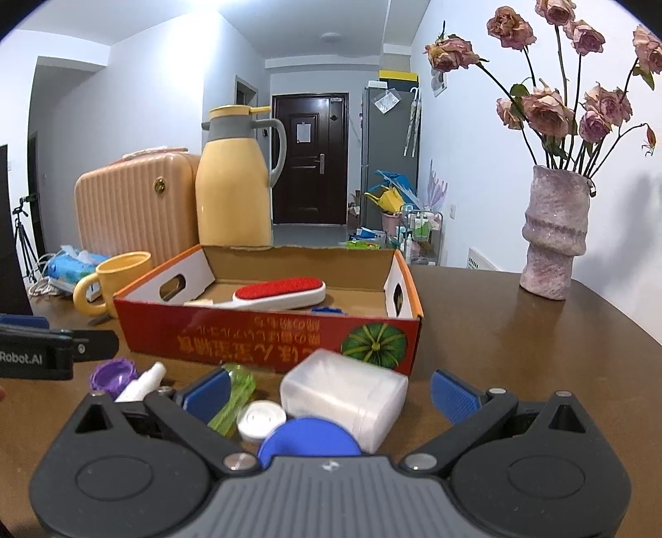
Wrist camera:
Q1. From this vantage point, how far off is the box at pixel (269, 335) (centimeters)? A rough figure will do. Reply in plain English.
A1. The camera is 27 cm from the box at pixel (269, 335).

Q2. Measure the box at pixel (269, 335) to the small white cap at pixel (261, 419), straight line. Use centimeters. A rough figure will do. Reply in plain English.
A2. Just about 8 cm.

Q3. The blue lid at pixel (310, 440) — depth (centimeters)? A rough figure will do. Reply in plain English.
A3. It's about 17 cm away.

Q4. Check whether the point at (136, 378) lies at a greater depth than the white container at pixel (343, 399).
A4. yes

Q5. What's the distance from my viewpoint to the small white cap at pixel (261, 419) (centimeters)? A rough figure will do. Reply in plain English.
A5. Estimated at 22 cm.

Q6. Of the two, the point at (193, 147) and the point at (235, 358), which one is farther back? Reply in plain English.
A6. The point at (193, 147) is deeper.

